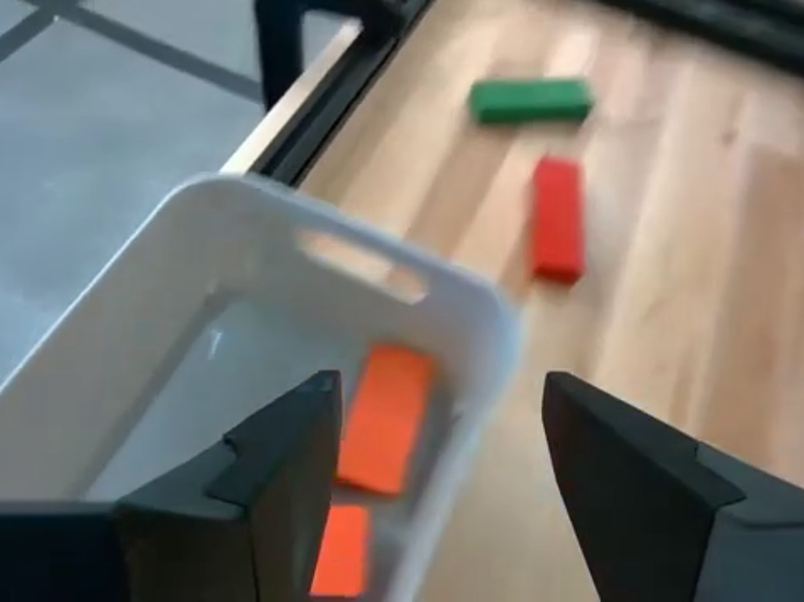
If a detector's box for the orange block near (396, 377) landed squarely on the red block near (557, 175), is the box displaced to the left or right of where it belongs?

right

Is it true or false that the orange block near (396, 377) lies on the side of the red block near (557, 175) opposite the right?

true

